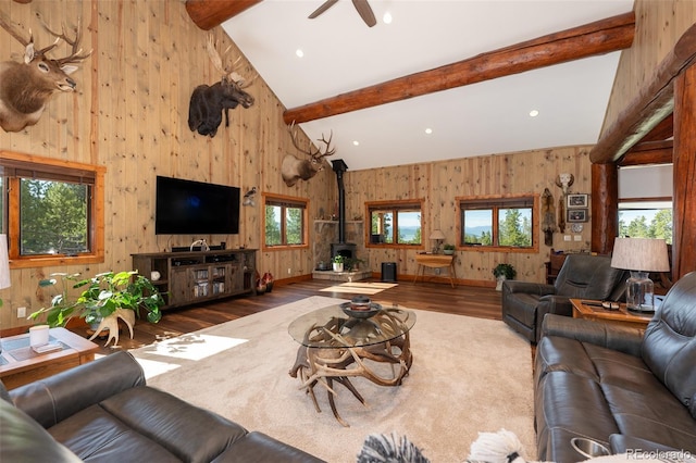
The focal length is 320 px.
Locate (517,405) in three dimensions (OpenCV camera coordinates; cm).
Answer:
(116, 120, 217)

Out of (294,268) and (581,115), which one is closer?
(581,115)

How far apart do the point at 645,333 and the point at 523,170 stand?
5.43 meters

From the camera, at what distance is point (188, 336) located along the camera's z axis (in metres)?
3.61

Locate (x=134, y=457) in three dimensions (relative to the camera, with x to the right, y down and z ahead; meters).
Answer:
(-0.74, 0.78, 1.09)

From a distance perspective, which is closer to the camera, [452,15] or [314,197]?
[452,15]

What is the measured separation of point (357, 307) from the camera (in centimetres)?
277

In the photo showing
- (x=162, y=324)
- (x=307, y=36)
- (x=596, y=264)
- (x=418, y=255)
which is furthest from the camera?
(x=418, y=255)

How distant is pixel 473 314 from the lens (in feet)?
15.0

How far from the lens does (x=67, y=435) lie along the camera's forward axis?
1222 mm

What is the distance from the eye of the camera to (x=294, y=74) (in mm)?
6281

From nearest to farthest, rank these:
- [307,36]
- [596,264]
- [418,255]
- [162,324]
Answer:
1. [596,264]
2. [162,324]
3. [307,36]
4. [418,255]

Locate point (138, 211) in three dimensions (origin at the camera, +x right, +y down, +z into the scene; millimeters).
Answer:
(-3079, -296, 4637)

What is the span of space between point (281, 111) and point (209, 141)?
2.13m

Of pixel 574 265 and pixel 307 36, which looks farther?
pixel 307 36

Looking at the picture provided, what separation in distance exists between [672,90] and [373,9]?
3670mm

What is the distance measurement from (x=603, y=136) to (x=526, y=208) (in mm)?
2207

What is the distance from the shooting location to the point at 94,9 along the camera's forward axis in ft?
13.6

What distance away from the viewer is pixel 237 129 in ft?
20.0

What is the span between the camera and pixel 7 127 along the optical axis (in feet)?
11.2

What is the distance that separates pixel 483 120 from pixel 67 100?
6512mm

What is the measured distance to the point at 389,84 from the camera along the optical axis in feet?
18.6

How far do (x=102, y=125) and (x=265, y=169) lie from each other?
2944 mm
